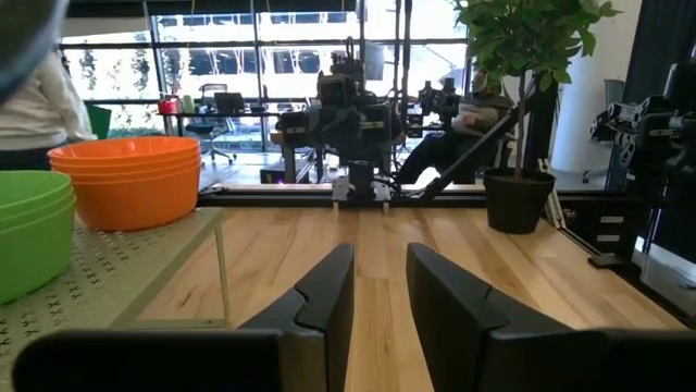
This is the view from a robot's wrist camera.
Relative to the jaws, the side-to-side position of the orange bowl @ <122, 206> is 19.6 cm left.
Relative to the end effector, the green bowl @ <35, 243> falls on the left.
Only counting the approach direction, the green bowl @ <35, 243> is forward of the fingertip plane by 8.4 cm.
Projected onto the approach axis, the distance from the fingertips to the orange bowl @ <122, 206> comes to 16.8 cm.
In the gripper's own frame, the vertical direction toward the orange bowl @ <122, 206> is down.
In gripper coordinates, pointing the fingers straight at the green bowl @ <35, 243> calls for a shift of 19.3 cm left and 3.7 cm down.
